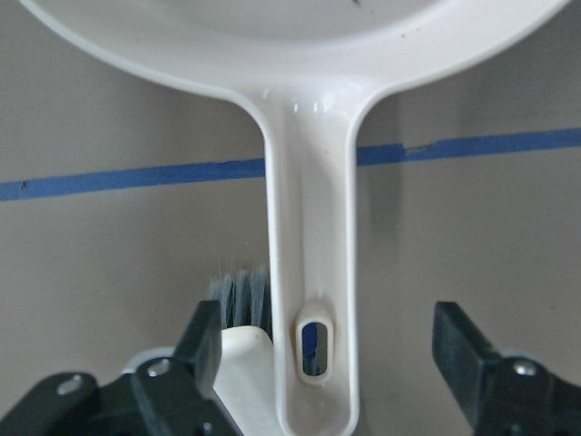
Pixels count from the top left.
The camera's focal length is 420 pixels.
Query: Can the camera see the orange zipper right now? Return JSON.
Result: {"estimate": false}
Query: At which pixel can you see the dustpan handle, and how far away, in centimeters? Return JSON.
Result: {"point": [309, 228], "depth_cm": 21}
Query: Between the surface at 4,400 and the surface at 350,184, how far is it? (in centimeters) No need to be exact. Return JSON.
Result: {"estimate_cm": 24}
